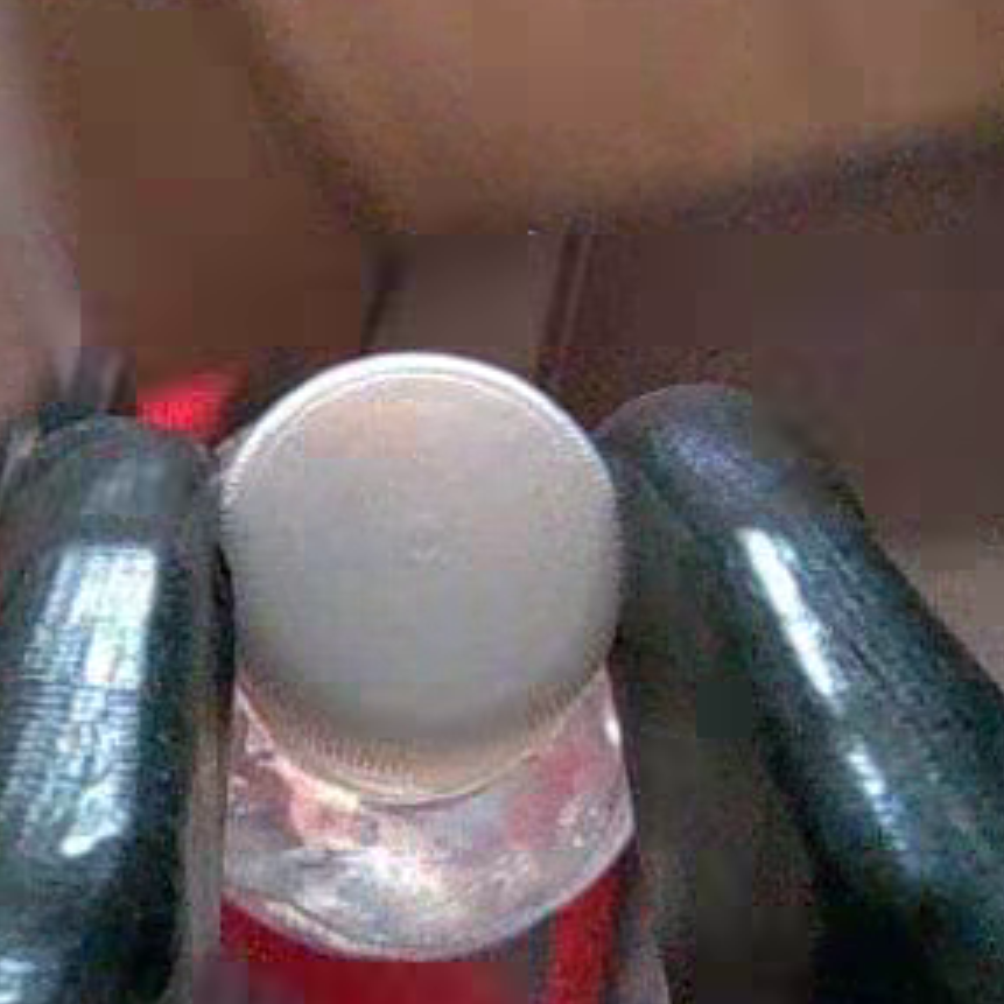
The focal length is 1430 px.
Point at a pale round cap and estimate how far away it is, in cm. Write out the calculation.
Location: (425, 543)
Edge pixels: (421, 355), (421, 792)
Size in pixels = 792 - 355 = 437 px
True size ≈ 2.8 cm
Depth = focal length · true size / size in pixels = 1430 · 2.8 / 437 = 9.2 cm
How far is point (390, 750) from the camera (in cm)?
8.9
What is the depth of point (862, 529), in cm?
8.0
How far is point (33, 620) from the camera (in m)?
0.07
